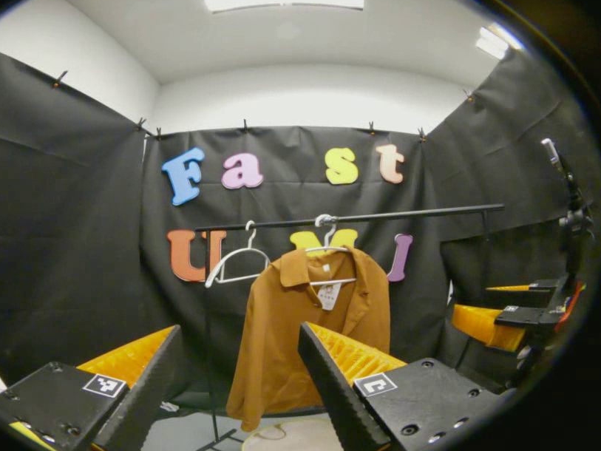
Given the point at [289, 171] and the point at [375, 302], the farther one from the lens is the point at [289, 171].
